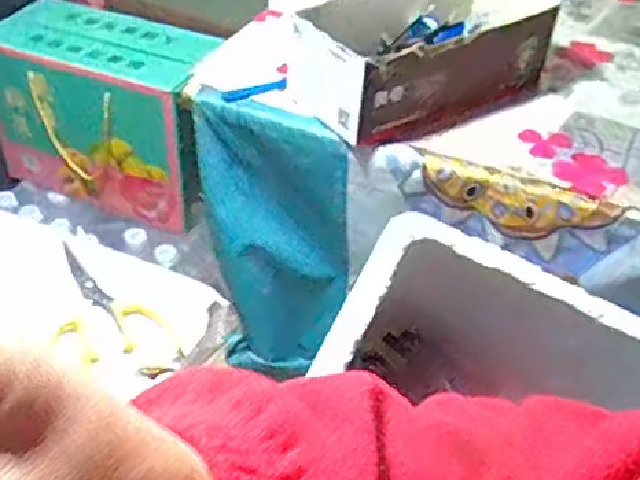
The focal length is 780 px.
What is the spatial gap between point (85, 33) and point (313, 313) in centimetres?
49.5

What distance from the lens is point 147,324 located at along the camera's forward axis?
58.9 centimetres

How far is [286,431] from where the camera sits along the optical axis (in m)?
0.260

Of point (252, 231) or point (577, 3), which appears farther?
point (577, 3)

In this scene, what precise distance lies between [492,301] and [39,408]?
0.571 meters

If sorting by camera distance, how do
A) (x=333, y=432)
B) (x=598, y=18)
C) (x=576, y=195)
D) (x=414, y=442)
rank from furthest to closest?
(x=598, y=18), (x=576, y=195), (x=414, y=442), (x=333, y=432)

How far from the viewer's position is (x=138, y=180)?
1.073m

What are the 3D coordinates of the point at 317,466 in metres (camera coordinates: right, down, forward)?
(-0.001, 0.075, 0.256)

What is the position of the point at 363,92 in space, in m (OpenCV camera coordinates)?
(0.039, -0.135, 0.716)

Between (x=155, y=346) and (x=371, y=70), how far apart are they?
1.020ft

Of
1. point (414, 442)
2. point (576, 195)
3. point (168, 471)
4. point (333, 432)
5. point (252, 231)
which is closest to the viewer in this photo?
point (168, 471)

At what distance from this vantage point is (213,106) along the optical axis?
817 millimetres

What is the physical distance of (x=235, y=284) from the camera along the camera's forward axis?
0.966 meters

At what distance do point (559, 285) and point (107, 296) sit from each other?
380 millimetres

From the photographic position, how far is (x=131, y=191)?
1090 millimetres

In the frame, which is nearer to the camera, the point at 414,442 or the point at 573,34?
the point at 414,442

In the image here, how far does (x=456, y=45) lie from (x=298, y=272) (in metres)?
0.319

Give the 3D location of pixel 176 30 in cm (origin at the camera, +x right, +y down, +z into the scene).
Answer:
(-19.4, -28.3, 104.7)

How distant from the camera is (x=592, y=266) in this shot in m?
0.750

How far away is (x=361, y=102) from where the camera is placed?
72.2 cm

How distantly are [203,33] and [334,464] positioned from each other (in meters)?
0.868

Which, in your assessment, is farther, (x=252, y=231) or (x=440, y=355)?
(x=252, y=231)

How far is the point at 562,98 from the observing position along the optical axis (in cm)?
86.0
